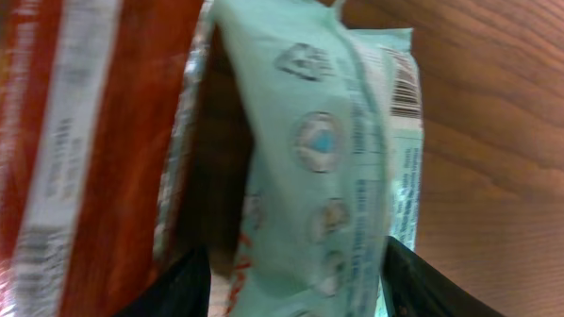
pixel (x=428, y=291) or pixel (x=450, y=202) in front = Pixel (x=428, y=291)
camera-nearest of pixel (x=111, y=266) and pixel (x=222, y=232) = Pixel (x=111, y=266)
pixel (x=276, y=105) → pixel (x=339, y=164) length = 23 millimetres
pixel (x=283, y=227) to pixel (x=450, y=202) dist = 114 millimetres
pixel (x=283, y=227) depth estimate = 82 millimetres
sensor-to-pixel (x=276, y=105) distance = 79 millimetres
